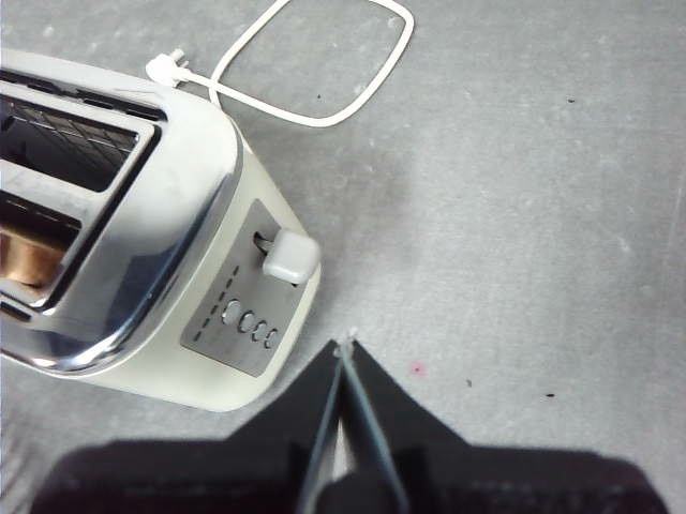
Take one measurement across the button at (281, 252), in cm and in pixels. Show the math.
Physical span ≈ 3.7 cm
Edges: (255, 243), (317, 266)
Span in pixels = √((317 - 255)² + (266 - 243)²) = 66 px
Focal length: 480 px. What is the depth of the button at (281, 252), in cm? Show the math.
Depth = focal length × physical span / span in pixels = 480 × 3.7 / 66 = 26.9 cm
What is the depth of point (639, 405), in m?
0.319
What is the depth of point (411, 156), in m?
0.426
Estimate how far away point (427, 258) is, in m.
0.387
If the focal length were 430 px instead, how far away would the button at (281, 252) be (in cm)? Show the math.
Depth = focal length × physical span / span in pixels = 430 × 3.7 / 66 = 24.1 cm
